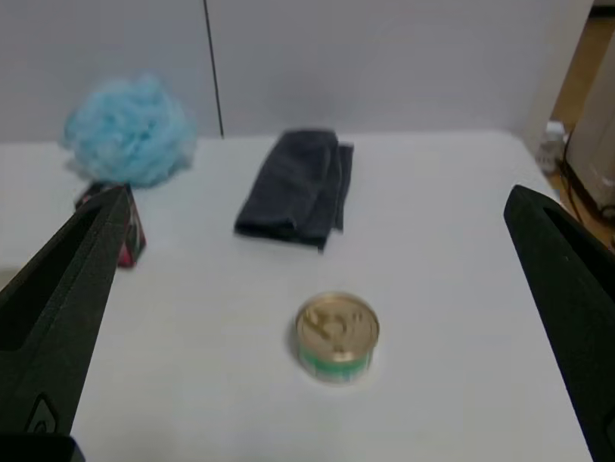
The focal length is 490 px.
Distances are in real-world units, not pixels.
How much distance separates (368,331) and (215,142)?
1.274 feet

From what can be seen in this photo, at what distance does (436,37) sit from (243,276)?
368mm

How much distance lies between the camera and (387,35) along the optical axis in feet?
1.947

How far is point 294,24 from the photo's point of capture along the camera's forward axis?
57.5 centimetres

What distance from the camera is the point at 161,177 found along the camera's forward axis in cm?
62.1

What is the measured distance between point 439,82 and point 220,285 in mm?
385

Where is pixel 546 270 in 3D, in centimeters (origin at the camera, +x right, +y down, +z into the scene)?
(5.2, 0.8, 11.1)

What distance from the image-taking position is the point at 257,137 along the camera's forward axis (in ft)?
2.249

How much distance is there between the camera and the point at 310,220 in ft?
1.719

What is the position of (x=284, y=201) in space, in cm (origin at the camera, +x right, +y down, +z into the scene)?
(-2.6, -3.2, 52.8)

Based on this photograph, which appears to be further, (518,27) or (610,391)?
(518,27)

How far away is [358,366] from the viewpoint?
397 mm

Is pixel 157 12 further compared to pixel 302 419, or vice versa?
pixel 157 12

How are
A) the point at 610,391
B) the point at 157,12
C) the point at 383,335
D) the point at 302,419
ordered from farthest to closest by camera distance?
the point at 157,12 > the point at 383,335 > the point at 302,419 > the point at 610,391

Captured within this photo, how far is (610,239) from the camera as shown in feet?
4.993

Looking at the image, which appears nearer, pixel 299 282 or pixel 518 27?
pixel 299 282

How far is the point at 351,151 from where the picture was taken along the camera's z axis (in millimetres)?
634

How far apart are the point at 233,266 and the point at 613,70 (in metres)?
1.423

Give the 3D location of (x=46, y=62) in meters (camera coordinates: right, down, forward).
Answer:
(-0.322, -0.208, 0.582)

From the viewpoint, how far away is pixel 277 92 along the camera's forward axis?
0.637 m

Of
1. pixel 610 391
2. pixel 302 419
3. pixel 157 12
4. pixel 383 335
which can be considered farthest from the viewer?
pixel 157 12

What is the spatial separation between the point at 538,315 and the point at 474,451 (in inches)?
6.15

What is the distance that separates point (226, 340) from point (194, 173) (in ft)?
0.882
